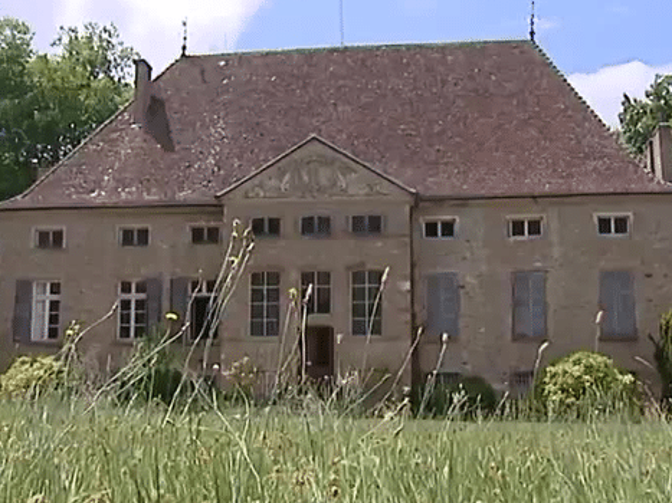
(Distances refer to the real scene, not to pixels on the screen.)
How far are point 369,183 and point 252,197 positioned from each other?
326cm

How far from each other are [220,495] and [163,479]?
533mm

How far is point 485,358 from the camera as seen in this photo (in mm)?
25669

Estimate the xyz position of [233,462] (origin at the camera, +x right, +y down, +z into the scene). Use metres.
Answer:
(-0.37, 0.77, 3.45)

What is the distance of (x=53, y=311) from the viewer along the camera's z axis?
91.8ft

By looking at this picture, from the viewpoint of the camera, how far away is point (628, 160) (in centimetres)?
2682

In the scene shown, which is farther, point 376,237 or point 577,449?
point 376,237

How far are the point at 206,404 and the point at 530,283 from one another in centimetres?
2297

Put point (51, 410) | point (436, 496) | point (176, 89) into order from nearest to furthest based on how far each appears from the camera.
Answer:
point (436, 496) < point (51, 410) < point (176, 89)

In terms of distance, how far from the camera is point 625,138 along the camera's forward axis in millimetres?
39142

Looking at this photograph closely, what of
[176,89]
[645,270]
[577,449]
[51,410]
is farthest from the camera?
[176,89]

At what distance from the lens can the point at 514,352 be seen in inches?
1009

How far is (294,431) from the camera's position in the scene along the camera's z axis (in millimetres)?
4842

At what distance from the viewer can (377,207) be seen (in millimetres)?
26049

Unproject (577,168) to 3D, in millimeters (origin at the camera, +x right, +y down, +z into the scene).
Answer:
(6841, -2342, 26710)

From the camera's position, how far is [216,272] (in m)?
27.5

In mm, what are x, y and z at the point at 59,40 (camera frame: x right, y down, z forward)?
(-13419, -10243, 46448)

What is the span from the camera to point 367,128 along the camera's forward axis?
2925 centimetres

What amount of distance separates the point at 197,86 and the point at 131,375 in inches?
1151

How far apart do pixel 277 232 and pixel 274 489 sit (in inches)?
906

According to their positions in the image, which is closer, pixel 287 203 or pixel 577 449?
pixel 577 449

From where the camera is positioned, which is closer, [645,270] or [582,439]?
[582,439]

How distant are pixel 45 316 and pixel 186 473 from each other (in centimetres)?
2540
